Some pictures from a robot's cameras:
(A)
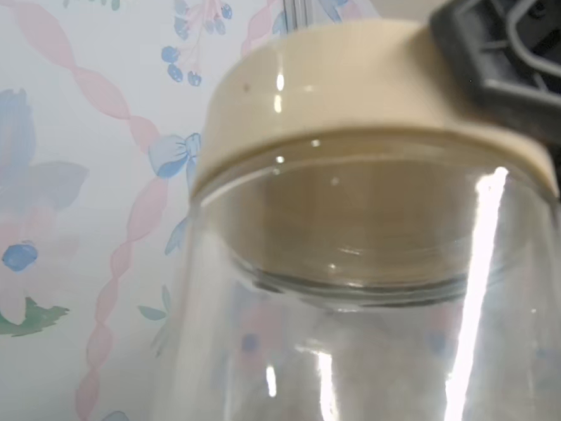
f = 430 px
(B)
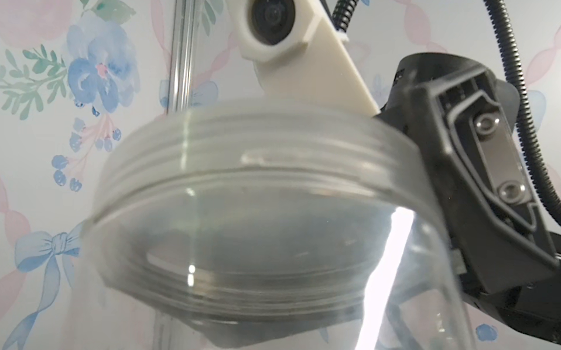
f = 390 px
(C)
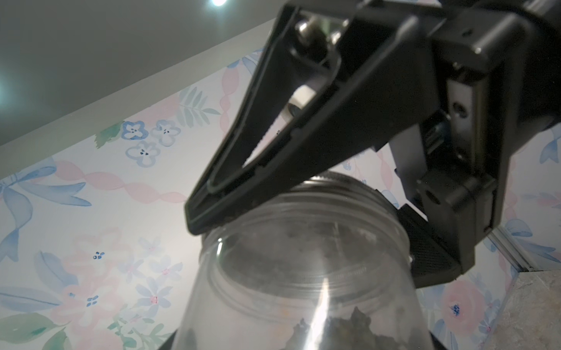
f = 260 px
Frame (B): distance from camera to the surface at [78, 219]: 59.9 centimeters
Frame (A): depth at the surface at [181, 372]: 7.1 centimeters
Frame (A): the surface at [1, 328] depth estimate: 52.2 centimeters
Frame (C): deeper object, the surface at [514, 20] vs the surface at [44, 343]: the surface at [44, 343]
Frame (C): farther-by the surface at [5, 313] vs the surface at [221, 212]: 38.3 centimeters
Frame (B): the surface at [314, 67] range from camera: 16.8 centimeters
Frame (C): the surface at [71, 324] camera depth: 46.9 centimeters
